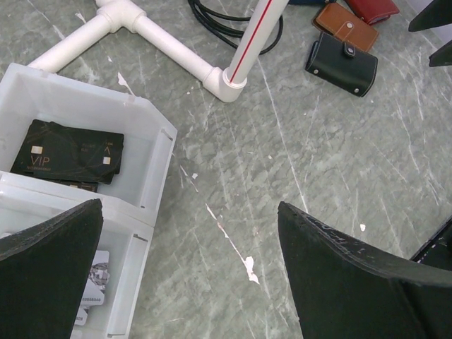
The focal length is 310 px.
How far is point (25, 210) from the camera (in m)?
0.308
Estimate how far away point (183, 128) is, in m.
0.409
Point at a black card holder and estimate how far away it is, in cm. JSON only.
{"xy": [340, 63], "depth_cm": 47.5}
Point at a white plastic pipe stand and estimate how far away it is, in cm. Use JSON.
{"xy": [119, 13], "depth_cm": 41.4}
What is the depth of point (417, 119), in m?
0.511
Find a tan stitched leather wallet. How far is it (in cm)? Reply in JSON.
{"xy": [335, 20], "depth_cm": 51.6}
